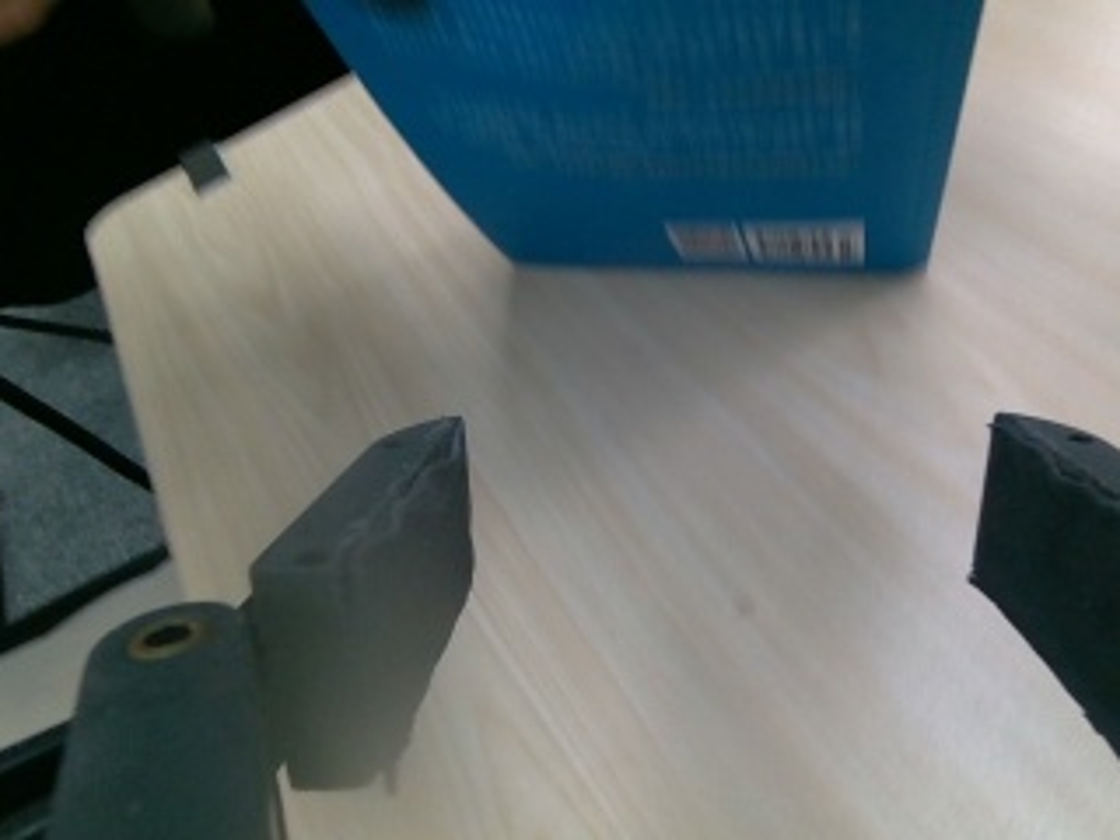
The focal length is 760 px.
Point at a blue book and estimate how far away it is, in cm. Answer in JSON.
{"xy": [642, 131], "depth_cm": 23.7}
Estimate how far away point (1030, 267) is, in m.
0.28
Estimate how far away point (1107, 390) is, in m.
0.24
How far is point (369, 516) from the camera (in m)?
0.07
